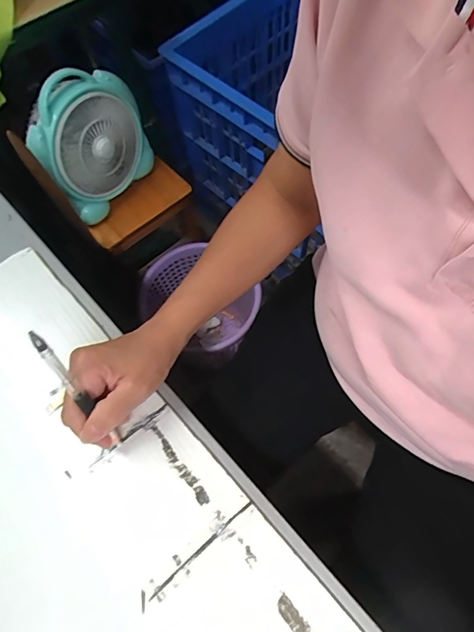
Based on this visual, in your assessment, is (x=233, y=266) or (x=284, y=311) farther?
(x=284, y=311)

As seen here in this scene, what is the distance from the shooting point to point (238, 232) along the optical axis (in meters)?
0.42

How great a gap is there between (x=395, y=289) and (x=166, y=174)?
738 millimetres

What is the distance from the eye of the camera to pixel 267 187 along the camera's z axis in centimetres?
42.6

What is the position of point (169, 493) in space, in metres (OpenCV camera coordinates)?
(-0.058, 0.152, 0.369)

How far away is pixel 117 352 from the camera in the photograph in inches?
14.08

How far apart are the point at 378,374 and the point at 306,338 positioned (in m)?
0.20

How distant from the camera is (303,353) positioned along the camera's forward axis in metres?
0.56

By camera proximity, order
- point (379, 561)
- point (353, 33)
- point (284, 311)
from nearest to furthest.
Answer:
1. point (353, 33)
2. point (379, 561)
3. point (284, 311)

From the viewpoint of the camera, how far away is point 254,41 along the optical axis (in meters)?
1.00

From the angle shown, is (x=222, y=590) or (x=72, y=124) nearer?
(x=222, y=590)

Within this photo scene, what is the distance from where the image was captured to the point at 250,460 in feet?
1.75

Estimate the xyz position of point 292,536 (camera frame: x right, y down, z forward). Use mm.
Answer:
(46, 180, 354)

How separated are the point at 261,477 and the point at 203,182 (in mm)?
811

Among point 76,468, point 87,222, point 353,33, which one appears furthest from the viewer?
point 87,222

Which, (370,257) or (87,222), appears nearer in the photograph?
(370,257)

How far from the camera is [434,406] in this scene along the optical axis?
0.34 metres

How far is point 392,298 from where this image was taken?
304 mm

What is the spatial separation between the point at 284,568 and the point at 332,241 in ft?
0.85

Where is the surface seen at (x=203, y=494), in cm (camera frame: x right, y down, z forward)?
(-2.8, 15.2, 36.7)

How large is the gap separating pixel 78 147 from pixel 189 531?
67.0cm

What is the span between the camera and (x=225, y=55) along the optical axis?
0.95m

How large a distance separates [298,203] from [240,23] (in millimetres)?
715
